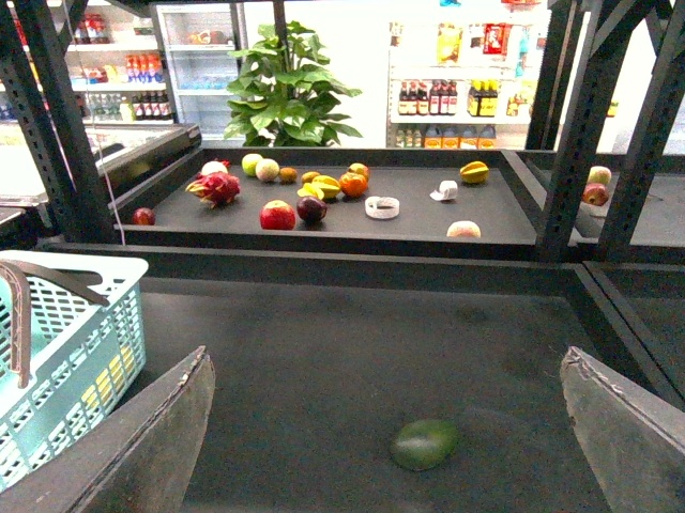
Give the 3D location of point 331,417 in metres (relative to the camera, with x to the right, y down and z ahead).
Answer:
(-0.017, 0.224, 0.612)

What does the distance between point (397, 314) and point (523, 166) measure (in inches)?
33.19

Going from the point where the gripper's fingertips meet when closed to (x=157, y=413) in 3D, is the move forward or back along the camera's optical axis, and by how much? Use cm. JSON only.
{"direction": "back", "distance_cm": 2.5}

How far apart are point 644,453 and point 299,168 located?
1583 millimetres

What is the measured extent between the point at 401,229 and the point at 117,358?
2.424ft

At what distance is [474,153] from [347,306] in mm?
952

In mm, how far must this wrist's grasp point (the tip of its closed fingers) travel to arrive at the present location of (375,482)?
491

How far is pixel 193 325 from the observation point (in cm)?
81.1

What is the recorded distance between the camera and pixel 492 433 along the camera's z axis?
57.7 cm

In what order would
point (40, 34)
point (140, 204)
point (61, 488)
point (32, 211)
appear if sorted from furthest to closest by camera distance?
point (140, 204), point (32, 211), point (40, 34), point (61, 488)

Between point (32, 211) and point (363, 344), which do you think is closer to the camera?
point (363, 344)

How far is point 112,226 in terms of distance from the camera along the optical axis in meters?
1.035

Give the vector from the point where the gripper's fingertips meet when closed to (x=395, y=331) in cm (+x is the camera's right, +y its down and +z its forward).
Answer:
(8.8, 10.5, 67.4)

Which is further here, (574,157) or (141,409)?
(574,157)

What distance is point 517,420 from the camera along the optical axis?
0.594 metres

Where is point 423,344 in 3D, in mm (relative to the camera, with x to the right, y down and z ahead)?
(140, 144, 741)

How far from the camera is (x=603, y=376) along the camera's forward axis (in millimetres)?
84

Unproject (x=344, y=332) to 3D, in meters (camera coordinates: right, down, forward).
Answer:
(0.002, 0.129, 0.777)

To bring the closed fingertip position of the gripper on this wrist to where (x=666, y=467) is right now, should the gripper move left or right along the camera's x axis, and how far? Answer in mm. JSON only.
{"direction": "right", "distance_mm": 46}

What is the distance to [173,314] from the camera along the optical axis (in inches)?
33.22

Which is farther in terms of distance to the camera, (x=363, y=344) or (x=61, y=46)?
(x=61, y=46)

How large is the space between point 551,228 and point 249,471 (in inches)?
28.16

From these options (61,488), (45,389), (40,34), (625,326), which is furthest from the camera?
(40,34)

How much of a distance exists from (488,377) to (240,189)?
104.4 cm

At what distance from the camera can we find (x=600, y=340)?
70.7 cm

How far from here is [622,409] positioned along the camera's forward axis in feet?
0.257

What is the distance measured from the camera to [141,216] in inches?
44.58
